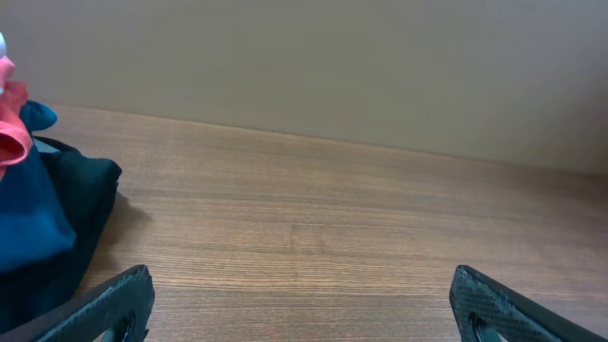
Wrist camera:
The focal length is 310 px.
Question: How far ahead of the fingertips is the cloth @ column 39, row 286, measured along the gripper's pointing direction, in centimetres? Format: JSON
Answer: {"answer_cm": 8.9}

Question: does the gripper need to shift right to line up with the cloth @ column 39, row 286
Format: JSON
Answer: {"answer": false}

